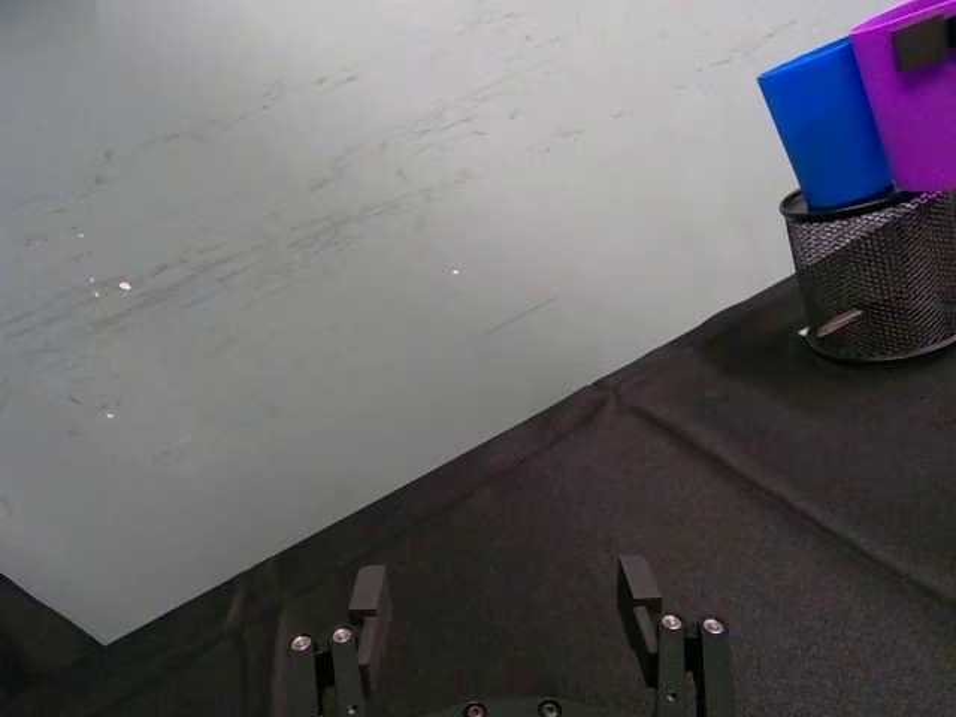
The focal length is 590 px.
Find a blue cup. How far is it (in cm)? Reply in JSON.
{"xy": [814, 96], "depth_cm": 30.0}
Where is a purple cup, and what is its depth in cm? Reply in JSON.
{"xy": [914, 103], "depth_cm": 26.4}
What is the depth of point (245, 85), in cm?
57.1
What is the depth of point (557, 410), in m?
0.436
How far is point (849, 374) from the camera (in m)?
0.352
